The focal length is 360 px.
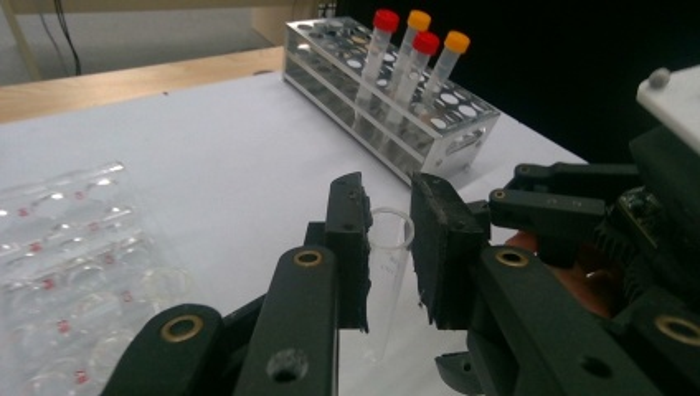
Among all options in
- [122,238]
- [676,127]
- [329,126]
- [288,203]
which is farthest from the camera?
[329,126]

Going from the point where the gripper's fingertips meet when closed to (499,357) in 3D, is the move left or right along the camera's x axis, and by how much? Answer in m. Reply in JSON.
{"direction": "right", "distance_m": 0.020}

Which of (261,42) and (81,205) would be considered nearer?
(81,205)

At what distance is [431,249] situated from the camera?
8.7 centimetres

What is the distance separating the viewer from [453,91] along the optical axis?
1.221 ft

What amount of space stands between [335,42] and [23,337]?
37.0cm

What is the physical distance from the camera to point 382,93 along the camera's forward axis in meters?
0.343

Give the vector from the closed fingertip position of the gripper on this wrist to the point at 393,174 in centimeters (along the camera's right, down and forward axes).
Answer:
(3.6, -2.7, 26.3)

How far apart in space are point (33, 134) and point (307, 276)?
0.370m

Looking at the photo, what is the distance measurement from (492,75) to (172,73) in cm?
90.8

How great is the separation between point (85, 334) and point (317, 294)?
140 millimetres

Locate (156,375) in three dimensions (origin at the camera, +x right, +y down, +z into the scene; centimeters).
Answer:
(-2.7, 2.5, 5.0)

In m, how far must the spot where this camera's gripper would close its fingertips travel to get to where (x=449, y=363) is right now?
0.074

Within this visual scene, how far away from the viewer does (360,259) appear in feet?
0.267

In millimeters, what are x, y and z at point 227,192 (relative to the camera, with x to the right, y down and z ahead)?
(-106, -5, 310)

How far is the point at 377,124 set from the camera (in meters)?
0.361

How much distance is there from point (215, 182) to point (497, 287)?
291mm

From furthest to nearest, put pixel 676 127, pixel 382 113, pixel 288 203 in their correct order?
pixel 382 113, pixel 288 203, pixel 676 127

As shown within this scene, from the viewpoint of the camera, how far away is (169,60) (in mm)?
1738

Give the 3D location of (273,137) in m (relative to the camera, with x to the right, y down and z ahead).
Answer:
(-0.080, -0.063, 0.376)

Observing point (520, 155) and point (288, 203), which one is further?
point (520, 155)

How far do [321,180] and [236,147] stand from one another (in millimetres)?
91

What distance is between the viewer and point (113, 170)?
0.686 feet

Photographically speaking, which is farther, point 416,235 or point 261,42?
point 261,42

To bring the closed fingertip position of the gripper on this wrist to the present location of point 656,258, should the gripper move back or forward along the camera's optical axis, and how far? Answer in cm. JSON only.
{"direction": "forward", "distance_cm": 2.5}

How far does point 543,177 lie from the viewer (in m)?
0.191

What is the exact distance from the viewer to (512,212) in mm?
174
